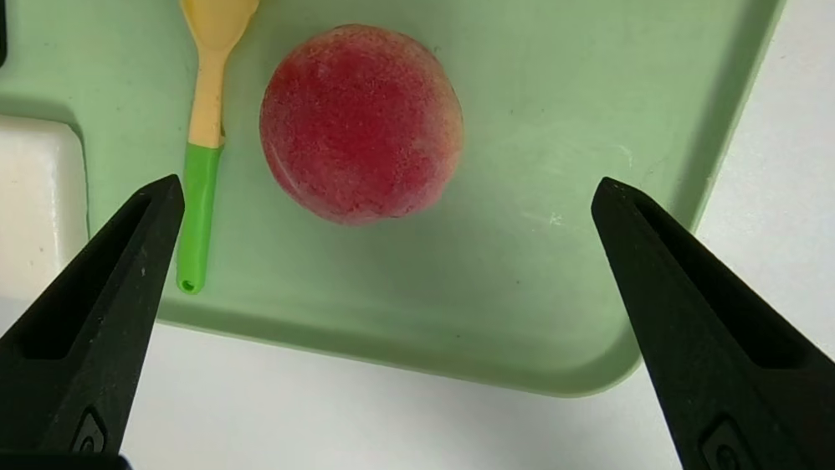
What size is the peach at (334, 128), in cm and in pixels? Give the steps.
True span ≈ 6.7 cm
Edges: (262, 144), (458, 103)
Span in the image = √((458 − 262)² + (144 − 103)²) = 200 px
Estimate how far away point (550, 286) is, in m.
0.25
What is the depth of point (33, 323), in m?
0.08
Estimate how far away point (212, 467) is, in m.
0.31
